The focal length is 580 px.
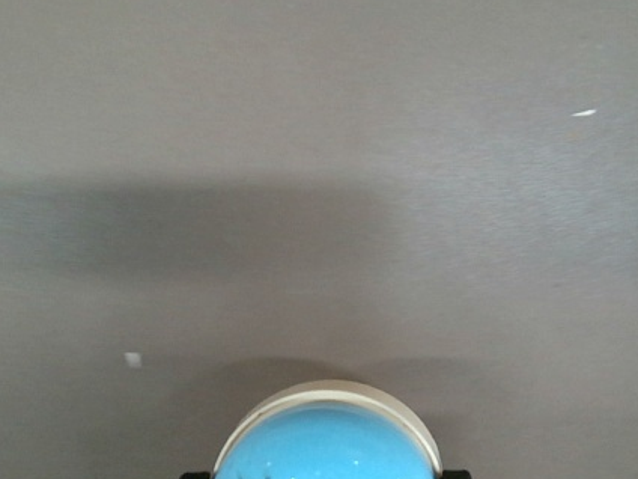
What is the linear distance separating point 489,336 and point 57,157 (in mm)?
152

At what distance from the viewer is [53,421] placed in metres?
0.20

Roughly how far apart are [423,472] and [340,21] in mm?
135

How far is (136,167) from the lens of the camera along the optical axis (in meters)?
0.19

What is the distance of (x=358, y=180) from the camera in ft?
0.62

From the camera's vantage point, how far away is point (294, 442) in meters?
0.13

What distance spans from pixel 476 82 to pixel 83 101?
124 mm

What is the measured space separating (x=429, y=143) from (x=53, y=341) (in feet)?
0.46

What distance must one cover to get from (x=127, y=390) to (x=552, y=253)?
14.9cm

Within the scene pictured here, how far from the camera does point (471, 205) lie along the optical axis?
0.19 m

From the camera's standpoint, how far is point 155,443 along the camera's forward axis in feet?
0.65

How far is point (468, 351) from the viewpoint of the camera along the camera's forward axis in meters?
0.19

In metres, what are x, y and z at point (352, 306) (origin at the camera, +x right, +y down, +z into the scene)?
(0.011, 0.022, 0.191)

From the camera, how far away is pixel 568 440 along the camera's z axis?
18.8 centimetres

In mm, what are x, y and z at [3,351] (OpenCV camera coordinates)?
(-104, 38, 198)

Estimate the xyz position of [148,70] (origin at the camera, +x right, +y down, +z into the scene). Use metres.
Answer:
(-0.053, -0.053, 0.191)

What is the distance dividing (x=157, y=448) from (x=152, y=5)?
143 millimetres

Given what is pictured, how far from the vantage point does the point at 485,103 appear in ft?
0.61
